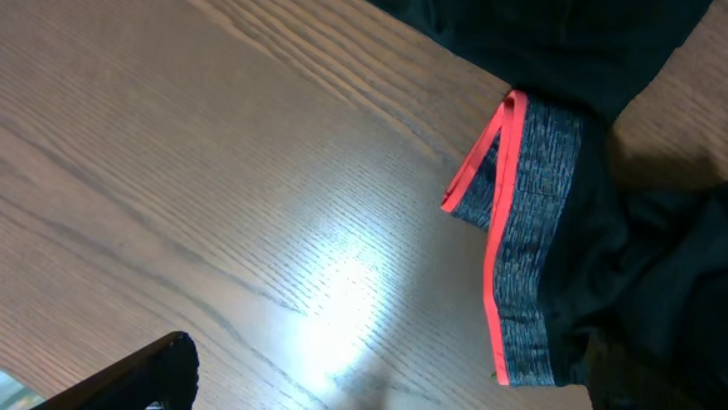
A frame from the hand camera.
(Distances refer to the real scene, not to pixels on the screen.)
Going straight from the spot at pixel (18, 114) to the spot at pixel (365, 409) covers 0.430m.
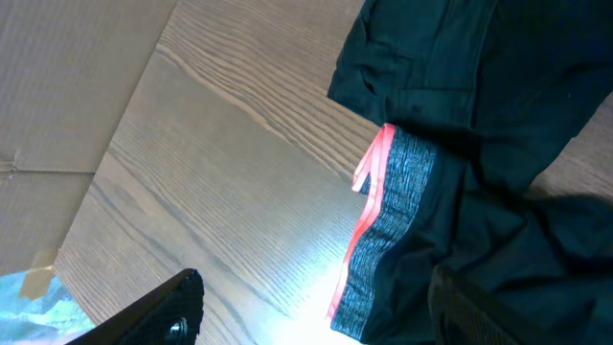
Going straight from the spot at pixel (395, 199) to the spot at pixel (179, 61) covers 0.400m.
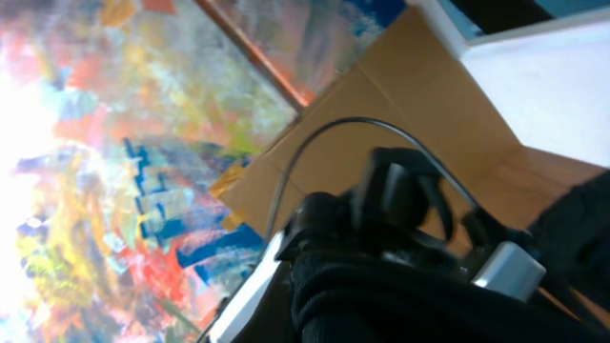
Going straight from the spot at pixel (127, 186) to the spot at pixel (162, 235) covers 0.200m.
